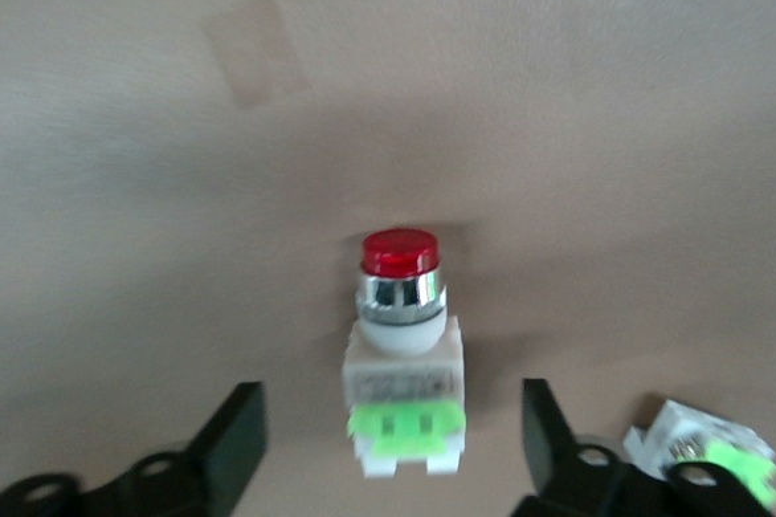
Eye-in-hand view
Operator: how far r the fingers from the red button seen at (401, 252)
Measure in inches. Return JSON.
Robot: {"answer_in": 2.0}
